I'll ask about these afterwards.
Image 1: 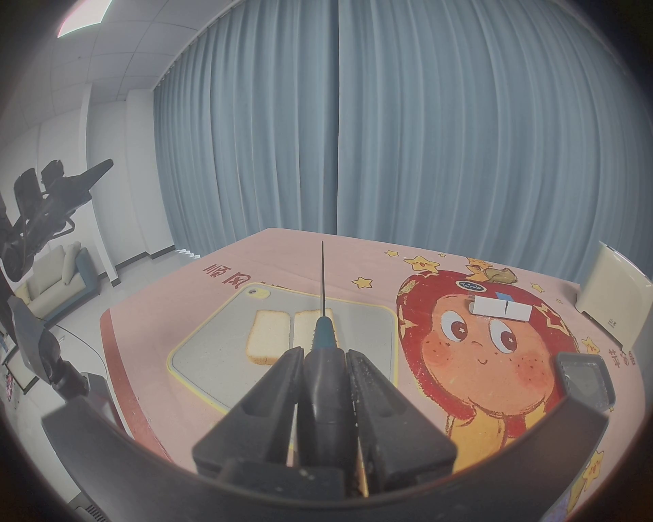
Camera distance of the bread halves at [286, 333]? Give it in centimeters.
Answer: 19.6
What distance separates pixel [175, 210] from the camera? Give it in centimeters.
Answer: 192.0
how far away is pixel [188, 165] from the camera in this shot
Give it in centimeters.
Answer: 145.1
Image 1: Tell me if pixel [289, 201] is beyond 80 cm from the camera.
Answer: Yes
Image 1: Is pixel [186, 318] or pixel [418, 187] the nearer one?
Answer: pixel [186, 318]
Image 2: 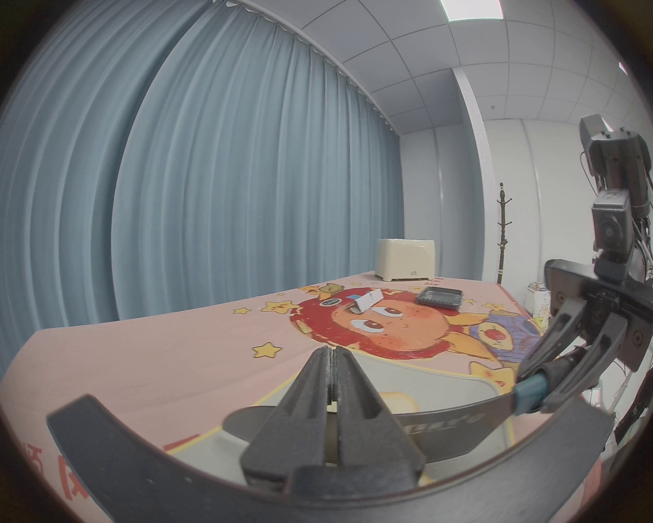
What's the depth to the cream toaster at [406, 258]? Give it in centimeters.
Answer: 62.9
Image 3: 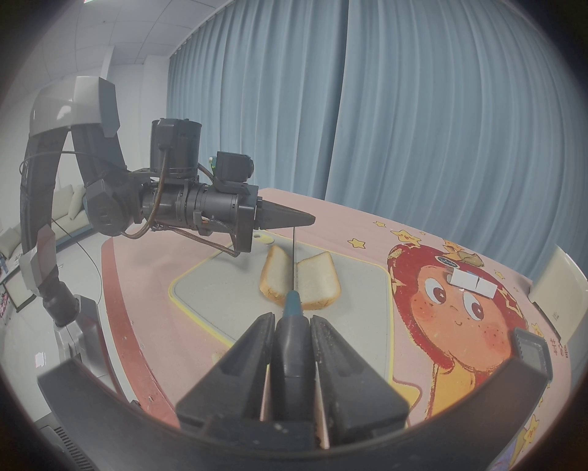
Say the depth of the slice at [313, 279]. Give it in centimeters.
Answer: 18.7
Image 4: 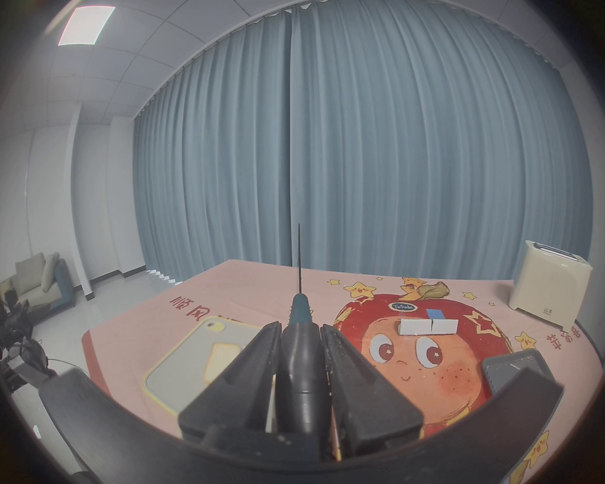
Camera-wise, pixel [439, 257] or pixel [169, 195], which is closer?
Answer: pixel [439, 257]
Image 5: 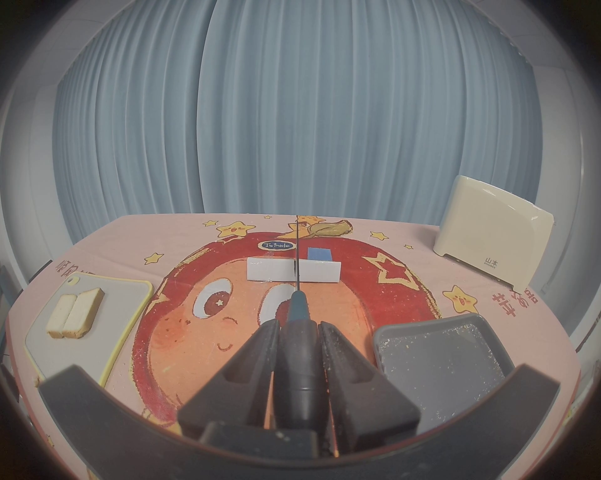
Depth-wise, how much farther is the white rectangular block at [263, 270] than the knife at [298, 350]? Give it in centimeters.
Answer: 12.9
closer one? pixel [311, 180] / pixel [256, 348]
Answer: pixel [256, 348]
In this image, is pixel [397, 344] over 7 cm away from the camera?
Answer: Yes
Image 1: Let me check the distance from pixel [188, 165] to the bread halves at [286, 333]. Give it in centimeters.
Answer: 221.1
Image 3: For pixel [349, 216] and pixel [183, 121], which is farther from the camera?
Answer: pixel [349, 216]
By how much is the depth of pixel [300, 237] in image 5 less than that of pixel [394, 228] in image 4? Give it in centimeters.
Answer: 54.1
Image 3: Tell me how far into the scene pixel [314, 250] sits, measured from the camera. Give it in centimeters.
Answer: 26.0
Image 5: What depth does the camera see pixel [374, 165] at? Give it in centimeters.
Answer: 78.4
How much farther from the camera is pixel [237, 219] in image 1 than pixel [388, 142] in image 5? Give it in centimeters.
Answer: 75.9
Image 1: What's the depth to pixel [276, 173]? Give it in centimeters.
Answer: 108.1
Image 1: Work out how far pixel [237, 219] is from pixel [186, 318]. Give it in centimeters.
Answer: 143.5
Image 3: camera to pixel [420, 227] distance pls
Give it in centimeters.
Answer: 77.9
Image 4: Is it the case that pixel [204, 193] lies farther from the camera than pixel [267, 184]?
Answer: Yes
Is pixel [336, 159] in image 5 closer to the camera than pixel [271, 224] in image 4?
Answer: Yes
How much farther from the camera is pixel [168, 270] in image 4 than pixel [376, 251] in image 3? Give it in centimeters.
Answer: 155.8
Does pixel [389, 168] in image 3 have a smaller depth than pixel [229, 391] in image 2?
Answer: No
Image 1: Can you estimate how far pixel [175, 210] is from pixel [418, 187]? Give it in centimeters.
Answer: 281.1
